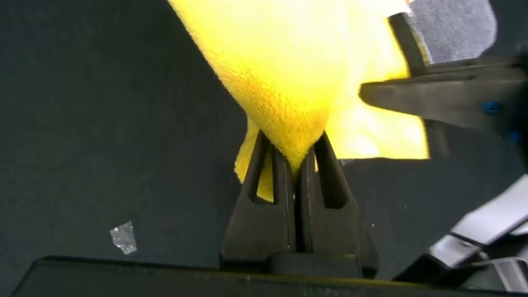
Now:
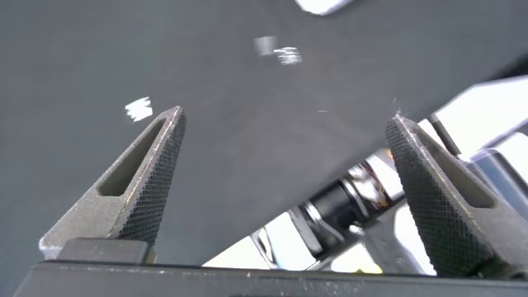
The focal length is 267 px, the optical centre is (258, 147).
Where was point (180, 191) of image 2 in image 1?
out of view
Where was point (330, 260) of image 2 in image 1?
out of view
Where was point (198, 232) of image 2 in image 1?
out of view
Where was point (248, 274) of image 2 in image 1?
on the gripper
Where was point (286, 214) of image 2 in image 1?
out of view
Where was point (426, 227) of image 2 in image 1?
on the gripper
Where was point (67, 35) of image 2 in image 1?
out of view
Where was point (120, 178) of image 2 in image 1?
on the gripper
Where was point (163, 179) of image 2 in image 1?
on the gripper
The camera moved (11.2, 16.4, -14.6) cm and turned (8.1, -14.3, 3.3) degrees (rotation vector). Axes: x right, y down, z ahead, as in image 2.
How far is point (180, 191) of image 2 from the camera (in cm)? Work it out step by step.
Match in image 1: out of view, so can't triangulate
Depth by eye ~ 36.9 cm
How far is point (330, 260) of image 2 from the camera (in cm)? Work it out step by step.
Match in image 1: out of view, so can't triangulate
Depth by eye ~ 36.0 cm
